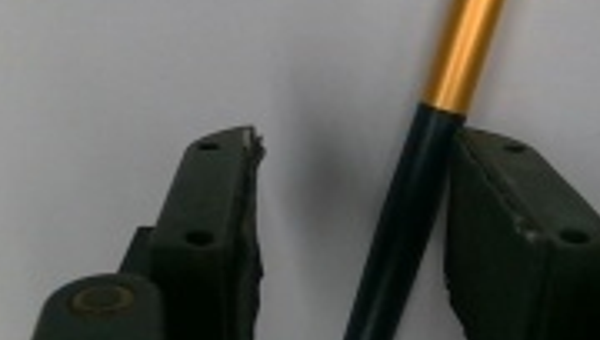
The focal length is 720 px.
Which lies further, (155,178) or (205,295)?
(155,178)

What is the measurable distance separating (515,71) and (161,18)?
0.056 metres

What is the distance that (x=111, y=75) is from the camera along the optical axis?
0.395 ft

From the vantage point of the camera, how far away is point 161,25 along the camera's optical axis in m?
0.117

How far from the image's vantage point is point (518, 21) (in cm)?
10.7

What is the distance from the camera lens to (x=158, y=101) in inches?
4.71

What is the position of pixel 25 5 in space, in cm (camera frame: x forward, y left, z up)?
(12.1, 4.6, 2.8)

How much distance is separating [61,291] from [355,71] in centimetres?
5.9

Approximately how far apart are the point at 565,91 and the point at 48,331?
7.9 cm

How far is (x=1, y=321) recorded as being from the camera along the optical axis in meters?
0.133

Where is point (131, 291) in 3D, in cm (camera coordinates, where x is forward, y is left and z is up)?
(7.1, 1.7, -1.2)

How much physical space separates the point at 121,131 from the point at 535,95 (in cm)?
6.7

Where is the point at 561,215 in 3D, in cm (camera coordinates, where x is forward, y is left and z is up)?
(7.6, -2.8, -0.5)

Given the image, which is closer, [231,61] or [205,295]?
[205,295]

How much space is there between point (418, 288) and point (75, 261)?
0.060 metres

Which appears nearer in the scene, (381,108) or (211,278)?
(211,278)

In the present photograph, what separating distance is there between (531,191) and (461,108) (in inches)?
1.08

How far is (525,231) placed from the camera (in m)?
0.074

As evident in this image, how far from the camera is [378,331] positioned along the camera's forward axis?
11.5 cm

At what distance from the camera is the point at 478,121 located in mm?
110

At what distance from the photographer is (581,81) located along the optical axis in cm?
10.6
